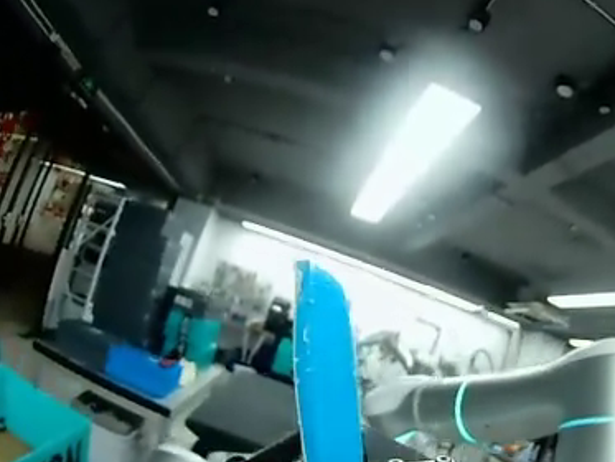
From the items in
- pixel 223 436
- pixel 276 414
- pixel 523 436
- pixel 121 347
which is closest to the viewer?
pixel 523 436

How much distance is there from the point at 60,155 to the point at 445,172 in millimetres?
4644

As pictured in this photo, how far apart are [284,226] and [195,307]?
287.8 cm

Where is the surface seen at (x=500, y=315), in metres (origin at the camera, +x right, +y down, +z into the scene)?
(2.799, 1.137, 4.405)

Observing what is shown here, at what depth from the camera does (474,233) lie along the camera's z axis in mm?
3714

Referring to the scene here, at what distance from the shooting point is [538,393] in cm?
28.2

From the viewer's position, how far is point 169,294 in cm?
185.8

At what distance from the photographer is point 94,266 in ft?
12.612

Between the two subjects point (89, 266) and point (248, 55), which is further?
point (89, 266)

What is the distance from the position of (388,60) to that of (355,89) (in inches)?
17.10

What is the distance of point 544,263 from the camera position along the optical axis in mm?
3387

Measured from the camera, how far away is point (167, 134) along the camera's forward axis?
4.058 m

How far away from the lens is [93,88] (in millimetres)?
3105

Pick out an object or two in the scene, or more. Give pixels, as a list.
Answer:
- insole [330, 446]

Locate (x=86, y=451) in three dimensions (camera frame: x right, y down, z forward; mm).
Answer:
(-469, 406, 497)

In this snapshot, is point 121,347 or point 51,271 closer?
point 121,347

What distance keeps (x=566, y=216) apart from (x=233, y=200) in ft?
13.198

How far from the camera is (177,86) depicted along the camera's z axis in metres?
3.323
